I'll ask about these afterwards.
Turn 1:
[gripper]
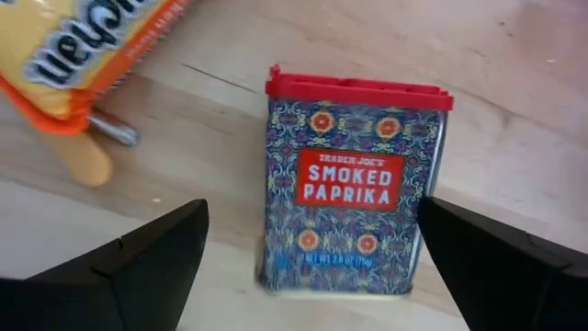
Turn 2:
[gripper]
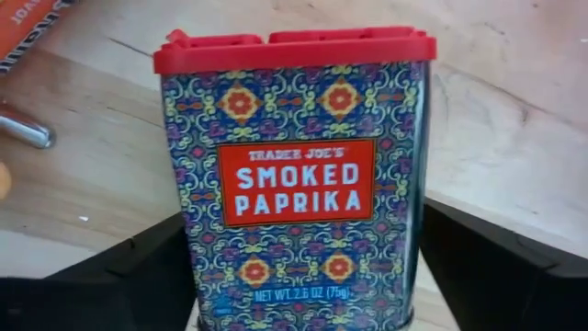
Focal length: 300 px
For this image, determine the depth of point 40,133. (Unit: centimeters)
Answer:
11.3 cm
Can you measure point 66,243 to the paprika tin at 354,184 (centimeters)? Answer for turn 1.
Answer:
16.6 cm
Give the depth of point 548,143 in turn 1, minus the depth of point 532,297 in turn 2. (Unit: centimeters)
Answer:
8.5 cm
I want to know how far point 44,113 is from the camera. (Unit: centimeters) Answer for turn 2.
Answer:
11.1 cm
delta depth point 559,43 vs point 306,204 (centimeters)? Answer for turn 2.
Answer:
3.9 cm
